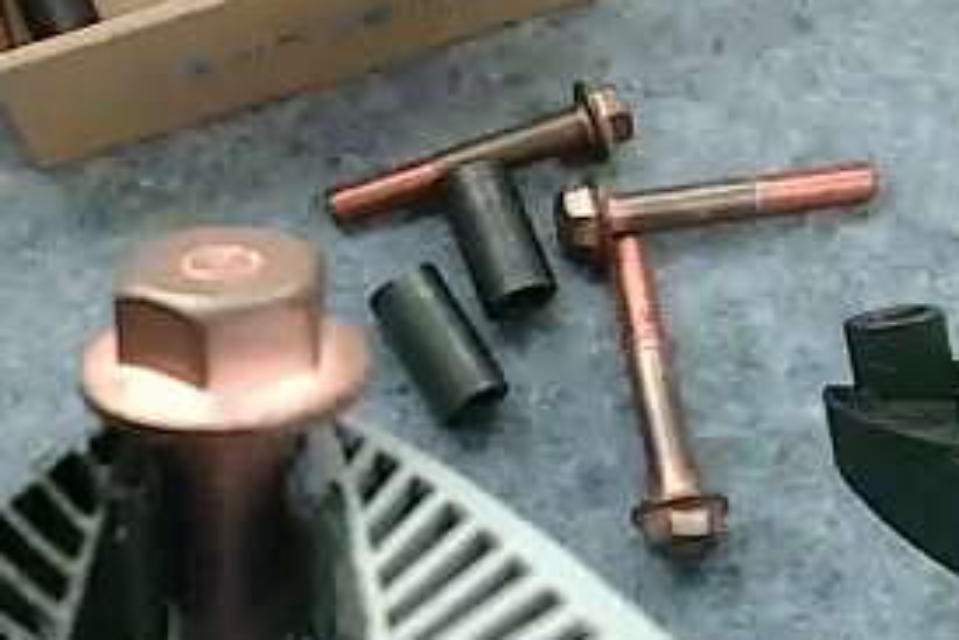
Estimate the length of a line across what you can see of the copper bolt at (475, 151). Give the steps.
Actual span: about 7.3 cm
Edges: (330, 189), (628, 112)
Apparent span = sqrt((628 - 330)^2 + (189 - 112)^2) = 308 px
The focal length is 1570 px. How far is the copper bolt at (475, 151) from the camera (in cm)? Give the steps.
Distance = focal length * actual span / apparent span = 1570 * 7.3 / 308 = 37.2 cm
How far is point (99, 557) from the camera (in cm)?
11.2
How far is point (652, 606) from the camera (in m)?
0.339
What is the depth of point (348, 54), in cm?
39.1
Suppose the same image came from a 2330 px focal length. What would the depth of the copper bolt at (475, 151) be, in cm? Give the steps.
Distance = focal length * actual span / apparent span = 2330 * 7.3 / 308 = 55.2 cm
